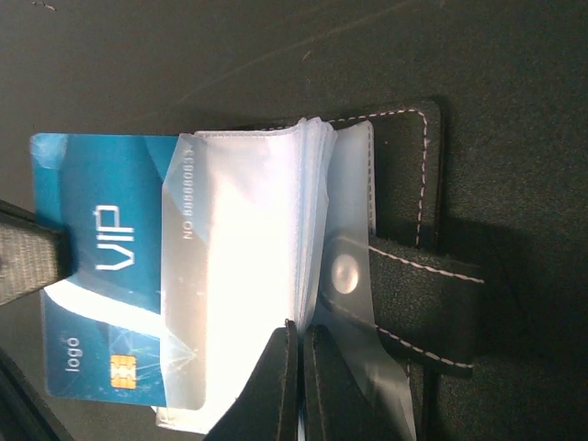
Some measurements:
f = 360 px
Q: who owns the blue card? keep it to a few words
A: can't tell from the photo
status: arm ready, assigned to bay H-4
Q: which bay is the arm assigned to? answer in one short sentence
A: the arm is assigned to bay H-4.
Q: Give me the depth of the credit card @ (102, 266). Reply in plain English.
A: Somewhere near 112 mm.
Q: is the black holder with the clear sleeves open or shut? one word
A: open
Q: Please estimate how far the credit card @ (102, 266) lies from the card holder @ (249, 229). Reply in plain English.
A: The distance is about 51 mm.
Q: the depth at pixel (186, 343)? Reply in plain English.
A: It's 109 mm away.
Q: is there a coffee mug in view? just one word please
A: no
